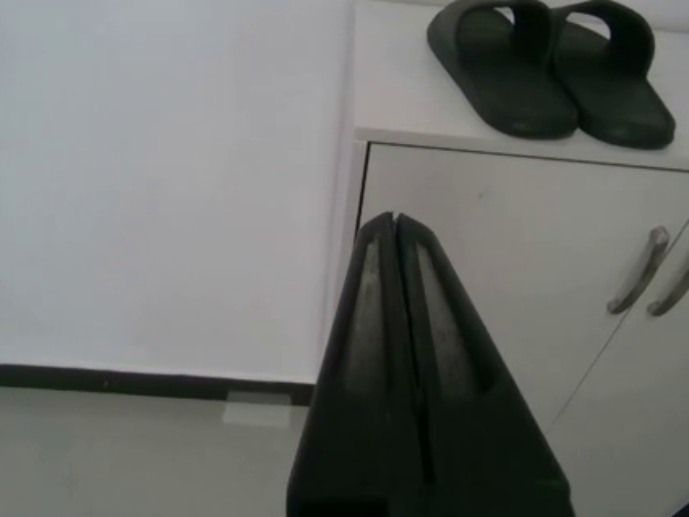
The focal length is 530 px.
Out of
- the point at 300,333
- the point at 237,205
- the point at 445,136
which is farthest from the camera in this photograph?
the point at 300,333

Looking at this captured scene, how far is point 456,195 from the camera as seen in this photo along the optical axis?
0.391 m

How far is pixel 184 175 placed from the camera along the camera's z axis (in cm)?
75.4

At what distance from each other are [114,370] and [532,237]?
2.987 feet

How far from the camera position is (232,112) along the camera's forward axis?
0.692m

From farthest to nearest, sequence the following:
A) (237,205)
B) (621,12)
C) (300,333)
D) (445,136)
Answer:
(300,333), (237,205), (621,12), (445,136)

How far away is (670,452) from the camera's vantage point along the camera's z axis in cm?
69.3

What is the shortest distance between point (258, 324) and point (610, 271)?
0.653 meters

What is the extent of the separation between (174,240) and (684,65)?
0.709 metres

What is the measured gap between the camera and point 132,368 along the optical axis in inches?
41.35

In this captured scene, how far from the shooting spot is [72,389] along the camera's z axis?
108.1cm

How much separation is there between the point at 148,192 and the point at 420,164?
0.529 meters

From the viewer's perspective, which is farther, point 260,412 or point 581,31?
point 260,412

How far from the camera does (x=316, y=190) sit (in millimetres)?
769

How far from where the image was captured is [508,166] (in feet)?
1.232

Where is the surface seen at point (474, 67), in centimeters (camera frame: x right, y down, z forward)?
(10.4, -15.5, 42.2)

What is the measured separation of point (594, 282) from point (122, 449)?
0.929 meters

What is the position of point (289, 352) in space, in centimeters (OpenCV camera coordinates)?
(-10.8, 18.3, 102.0)

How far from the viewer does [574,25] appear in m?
0.518

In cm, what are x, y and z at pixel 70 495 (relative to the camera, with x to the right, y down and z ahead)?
(-50.3, 43.4, 96.0)

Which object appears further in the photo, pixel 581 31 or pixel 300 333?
pixel 300 333

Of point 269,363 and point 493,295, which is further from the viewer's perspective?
point 269,363

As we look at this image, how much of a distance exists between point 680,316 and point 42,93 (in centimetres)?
78.5
